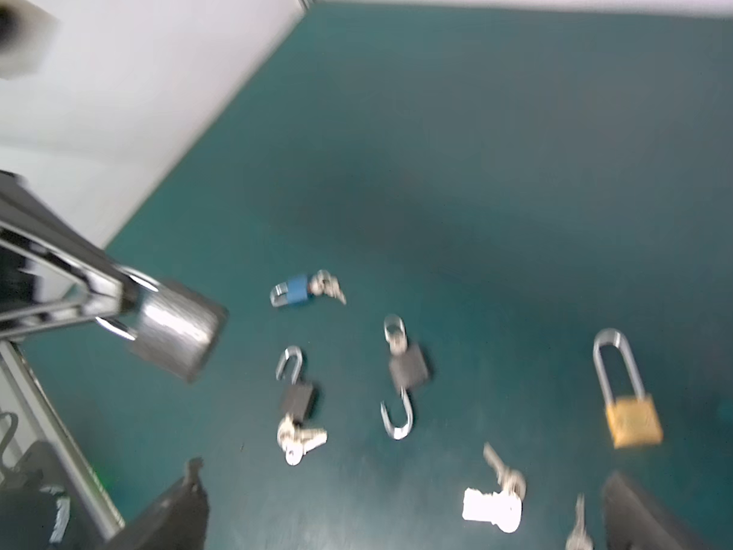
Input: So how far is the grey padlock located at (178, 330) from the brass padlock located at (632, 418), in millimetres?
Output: Approximately 280 millimeters
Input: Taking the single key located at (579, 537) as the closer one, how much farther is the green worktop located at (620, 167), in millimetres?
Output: Approximately 104 millimeters
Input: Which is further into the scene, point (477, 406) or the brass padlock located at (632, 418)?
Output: Point (477, 406)
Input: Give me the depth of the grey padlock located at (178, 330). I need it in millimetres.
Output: Approximately 170 millimeters
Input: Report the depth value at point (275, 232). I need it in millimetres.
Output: Approximately 513 millimeters
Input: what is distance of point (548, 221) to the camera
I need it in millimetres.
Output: Approximately 366 millimeters
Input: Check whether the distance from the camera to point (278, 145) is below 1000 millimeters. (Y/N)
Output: Y
